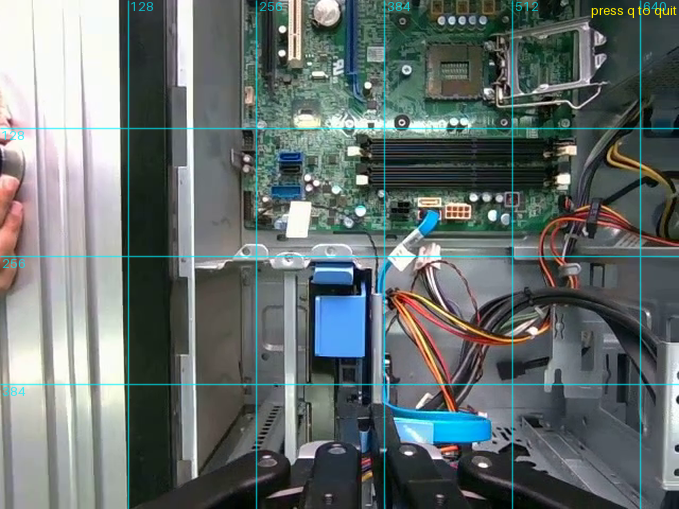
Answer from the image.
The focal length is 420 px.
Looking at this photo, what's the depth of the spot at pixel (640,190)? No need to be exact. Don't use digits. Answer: twelve inches
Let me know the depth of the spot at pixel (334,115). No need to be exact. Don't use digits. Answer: twelve inches
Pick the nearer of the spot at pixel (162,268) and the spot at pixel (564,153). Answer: the spot at pixel (162,268)
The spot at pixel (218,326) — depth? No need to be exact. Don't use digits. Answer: eleven inches
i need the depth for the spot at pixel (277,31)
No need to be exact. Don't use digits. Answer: twelve inches
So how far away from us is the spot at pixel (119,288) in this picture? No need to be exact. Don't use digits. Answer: fourteen inches
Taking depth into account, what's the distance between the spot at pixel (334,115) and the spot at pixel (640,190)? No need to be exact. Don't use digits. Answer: nine inches
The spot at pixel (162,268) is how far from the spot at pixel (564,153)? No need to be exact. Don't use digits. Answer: eleven inches
